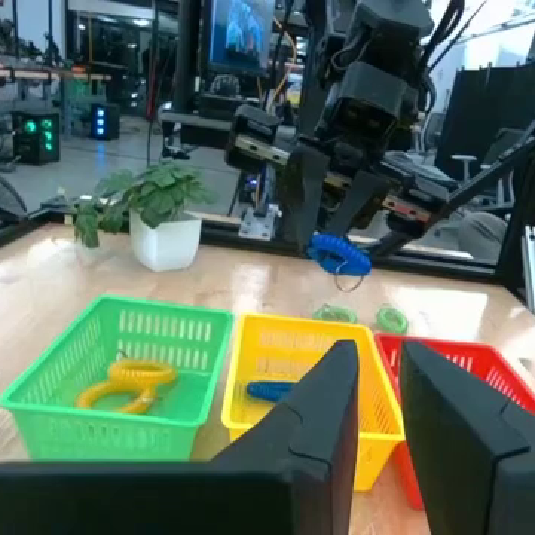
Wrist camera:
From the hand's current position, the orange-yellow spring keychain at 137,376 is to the left.
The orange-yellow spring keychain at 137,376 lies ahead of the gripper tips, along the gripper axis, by 21.7 centimeters.
